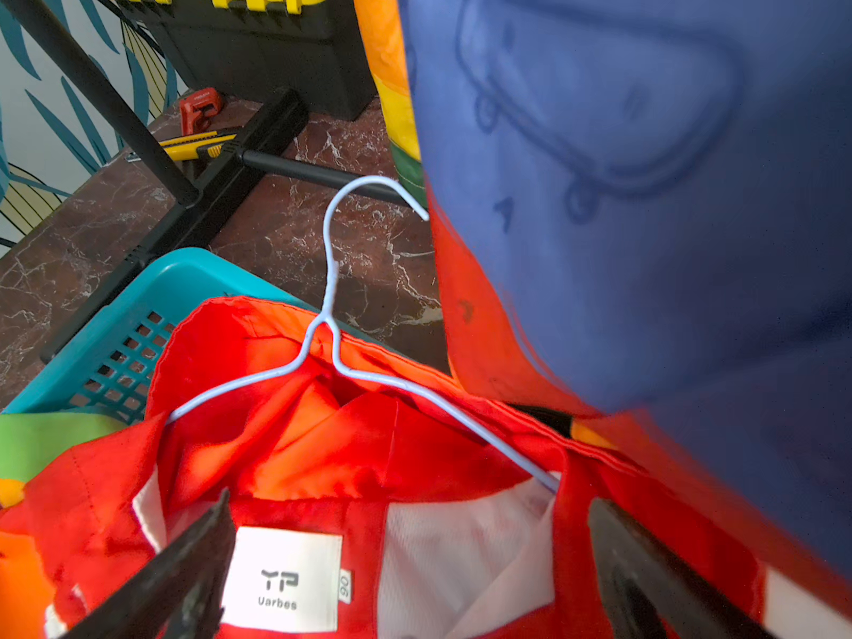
* **the white label at 282,587 horizontal side vs hand:** left
* **axial distance tip to the white label at 282,587:** 1.6 cm
